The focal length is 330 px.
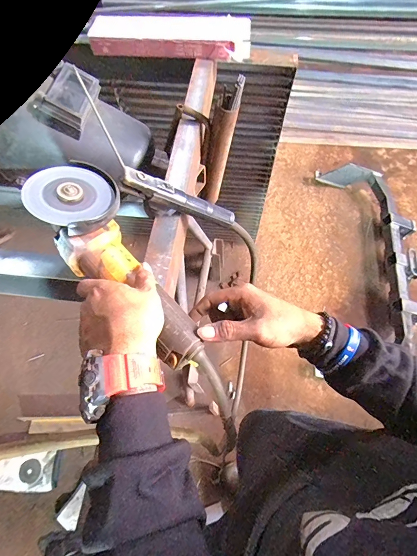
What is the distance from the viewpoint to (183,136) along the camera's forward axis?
57.5cm

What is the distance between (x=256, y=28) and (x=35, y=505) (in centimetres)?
296.2

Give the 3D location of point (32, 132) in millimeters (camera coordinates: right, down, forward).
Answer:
(-304, -252, 566)

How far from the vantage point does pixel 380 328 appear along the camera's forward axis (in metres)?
1.439

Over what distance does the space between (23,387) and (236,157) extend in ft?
4.193

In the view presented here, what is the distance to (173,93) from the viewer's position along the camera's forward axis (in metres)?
0.861

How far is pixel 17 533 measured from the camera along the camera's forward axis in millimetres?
1143

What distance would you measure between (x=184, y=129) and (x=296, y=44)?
7.146 feet

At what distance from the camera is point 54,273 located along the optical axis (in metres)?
0.446

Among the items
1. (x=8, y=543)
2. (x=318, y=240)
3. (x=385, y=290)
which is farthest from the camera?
(x=318, y=240)

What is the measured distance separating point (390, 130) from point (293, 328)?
224.9cm

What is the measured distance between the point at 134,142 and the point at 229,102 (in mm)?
200

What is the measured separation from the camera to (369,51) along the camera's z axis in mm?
2247

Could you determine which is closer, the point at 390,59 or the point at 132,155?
the point at 132,155

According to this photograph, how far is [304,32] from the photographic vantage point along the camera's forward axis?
2.206 metres

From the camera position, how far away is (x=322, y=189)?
1834mm

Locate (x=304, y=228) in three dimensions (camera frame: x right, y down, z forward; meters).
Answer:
(0.506, -0.262, 1.731)

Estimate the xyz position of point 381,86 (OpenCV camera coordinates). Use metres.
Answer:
(1.162, -1.286, 2.198)

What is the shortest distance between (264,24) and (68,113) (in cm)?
237.6

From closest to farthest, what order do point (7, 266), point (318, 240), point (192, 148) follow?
point (7, 266)
point (192, 148)
point (318, 240)

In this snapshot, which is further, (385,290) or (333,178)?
(333,178)

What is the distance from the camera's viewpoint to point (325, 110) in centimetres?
210.1
